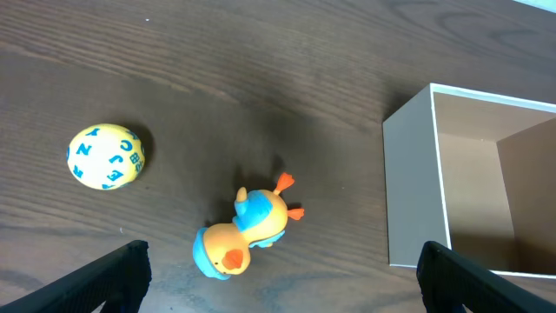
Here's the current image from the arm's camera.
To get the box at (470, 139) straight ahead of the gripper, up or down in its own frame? down
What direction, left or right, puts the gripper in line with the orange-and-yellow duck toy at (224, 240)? left
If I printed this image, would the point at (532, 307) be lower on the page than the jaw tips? yes
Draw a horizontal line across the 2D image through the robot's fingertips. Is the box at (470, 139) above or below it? above
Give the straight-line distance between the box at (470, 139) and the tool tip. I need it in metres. 0.416
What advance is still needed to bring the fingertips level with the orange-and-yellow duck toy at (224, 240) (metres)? 0.129
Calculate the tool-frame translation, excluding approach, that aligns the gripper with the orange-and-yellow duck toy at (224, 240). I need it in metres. 0.052 to the left and 0.111 down
